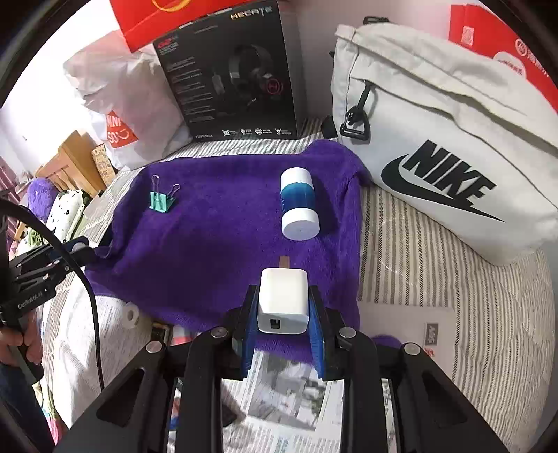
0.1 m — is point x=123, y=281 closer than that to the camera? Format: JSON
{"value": false}
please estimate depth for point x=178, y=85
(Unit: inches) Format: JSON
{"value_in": 10.2}
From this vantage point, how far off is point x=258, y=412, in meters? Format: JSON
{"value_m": 0.138}
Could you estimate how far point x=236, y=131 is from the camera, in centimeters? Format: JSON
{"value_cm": 33.5}
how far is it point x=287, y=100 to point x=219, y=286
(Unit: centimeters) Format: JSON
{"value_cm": 26.4}
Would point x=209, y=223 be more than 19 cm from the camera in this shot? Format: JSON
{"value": true}
